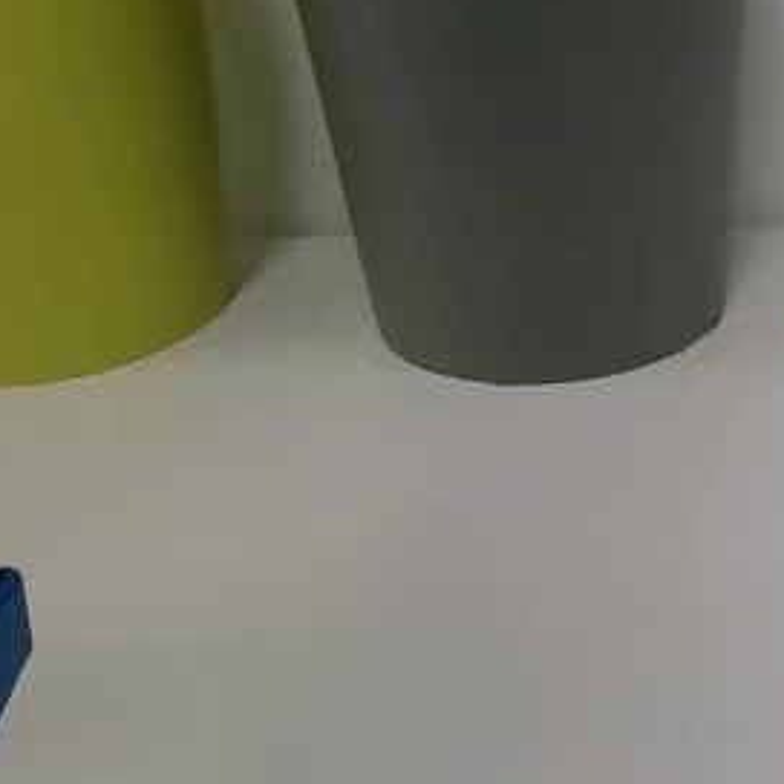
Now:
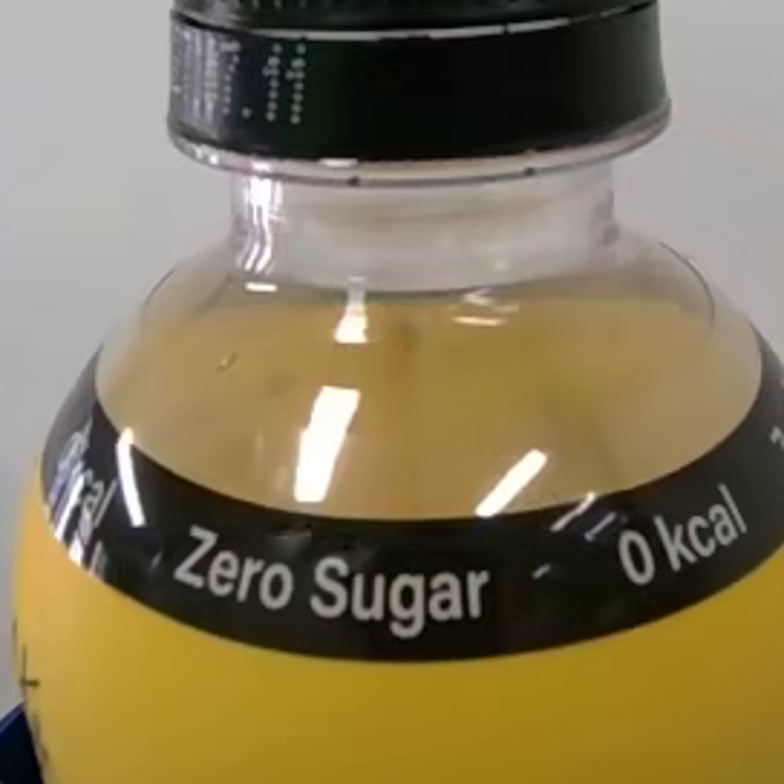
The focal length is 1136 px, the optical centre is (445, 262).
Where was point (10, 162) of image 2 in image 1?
out of view
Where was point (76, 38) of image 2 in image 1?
out of view
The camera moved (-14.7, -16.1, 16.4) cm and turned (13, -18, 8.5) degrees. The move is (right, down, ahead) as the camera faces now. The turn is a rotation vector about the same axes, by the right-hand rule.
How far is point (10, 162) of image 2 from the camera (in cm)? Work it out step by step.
Match in image 1: out of view, so can't triangulate
Depth: about 66.0 cm
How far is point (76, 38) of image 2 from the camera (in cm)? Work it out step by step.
Match in image 1: out of view, so can't triangulate
Depth: about 60.8 cm
